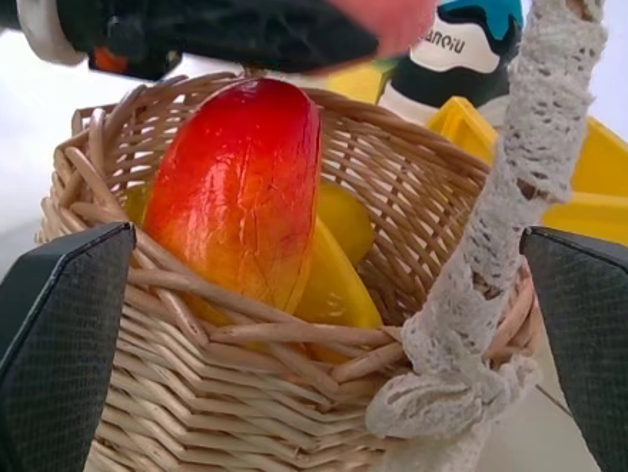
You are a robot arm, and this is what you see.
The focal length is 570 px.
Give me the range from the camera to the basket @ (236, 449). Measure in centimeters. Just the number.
16.3

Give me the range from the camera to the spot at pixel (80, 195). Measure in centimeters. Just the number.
17.2

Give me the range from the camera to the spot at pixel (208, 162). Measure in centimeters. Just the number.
17.9

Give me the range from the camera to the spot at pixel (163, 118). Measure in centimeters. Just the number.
25.5

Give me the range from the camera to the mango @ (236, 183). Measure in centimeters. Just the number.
17.7

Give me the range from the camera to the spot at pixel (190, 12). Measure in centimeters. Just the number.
17.2

